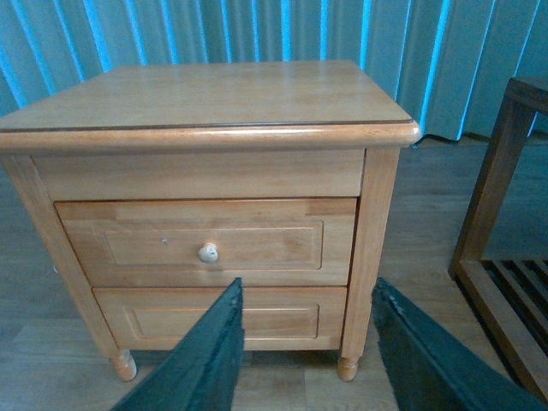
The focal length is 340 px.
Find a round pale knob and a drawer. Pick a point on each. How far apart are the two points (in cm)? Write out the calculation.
Round pale knob: pixel (208, 254), depth ≈ 42.8 cm
Drawer: pixel (284, 243), depth ≈ 44.1 cm
Difference across the image ≈ 9.7 cm
Depth difference = 44.1 − 42.8 = 1.3 cm
Total distance = √(difference across the image² + depth difference²) = √(9.7² + 1.3²) = 9.8 cm
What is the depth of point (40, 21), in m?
1.263
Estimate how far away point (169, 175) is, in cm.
38.7
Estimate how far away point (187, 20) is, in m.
1.276
